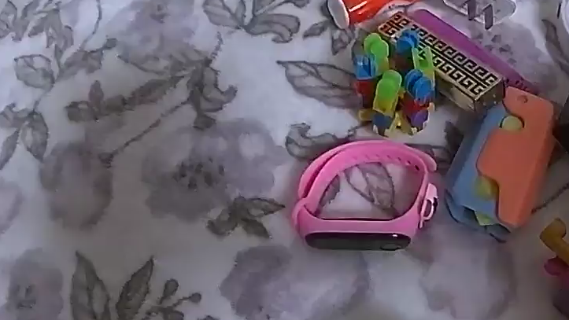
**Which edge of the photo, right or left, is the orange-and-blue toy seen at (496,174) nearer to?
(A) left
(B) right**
(B) right

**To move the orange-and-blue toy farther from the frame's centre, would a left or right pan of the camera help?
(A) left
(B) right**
(A) left

